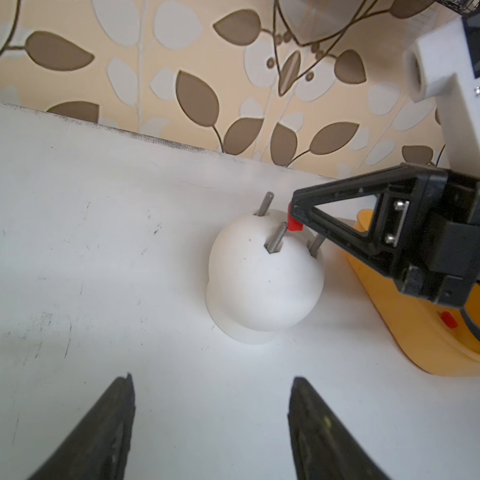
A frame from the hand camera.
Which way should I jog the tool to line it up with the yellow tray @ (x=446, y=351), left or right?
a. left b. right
b
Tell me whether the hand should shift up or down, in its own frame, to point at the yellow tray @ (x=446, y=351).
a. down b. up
a
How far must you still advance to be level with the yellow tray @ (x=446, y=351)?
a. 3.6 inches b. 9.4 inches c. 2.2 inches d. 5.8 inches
d
